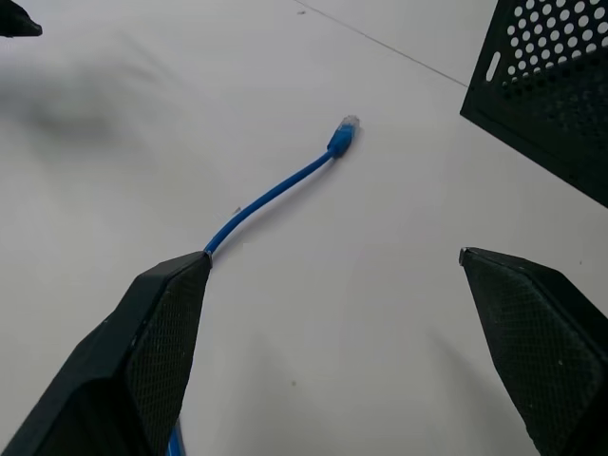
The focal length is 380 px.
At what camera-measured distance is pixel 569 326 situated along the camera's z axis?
0.205 ft

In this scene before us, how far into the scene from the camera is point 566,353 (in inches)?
2.47

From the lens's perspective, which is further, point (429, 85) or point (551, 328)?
point (429, 85)

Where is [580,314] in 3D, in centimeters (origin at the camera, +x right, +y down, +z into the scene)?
(4.8, 1.5, 6.4)

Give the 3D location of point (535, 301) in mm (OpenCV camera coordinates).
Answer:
(45, 14, 71)

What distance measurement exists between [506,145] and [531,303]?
0.682 feet

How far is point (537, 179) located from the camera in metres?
0.22

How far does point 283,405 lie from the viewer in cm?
13.2

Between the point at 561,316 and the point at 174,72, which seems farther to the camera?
the point at 174,72

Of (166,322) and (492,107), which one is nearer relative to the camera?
(166,322)

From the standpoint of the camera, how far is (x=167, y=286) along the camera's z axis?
73 mm

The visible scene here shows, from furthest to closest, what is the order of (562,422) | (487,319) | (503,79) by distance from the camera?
(503,79)
(487,319)
(562,422)

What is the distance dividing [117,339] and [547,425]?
0.08 m

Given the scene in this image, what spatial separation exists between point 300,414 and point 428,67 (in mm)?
292

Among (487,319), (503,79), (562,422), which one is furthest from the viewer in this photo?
(503,79)

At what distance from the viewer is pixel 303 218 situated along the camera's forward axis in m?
0.20

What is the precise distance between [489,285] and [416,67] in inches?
10.63

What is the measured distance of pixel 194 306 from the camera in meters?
0.09

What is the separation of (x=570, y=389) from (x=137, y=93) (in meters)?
0.31

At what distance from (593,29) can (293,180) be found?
0.17m

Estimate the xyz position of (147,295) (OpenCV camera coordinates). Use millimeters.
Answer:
(-28, 13, 70)

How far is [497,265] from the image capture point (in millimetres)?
85

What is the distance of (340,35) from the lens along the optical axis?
35.1 cm
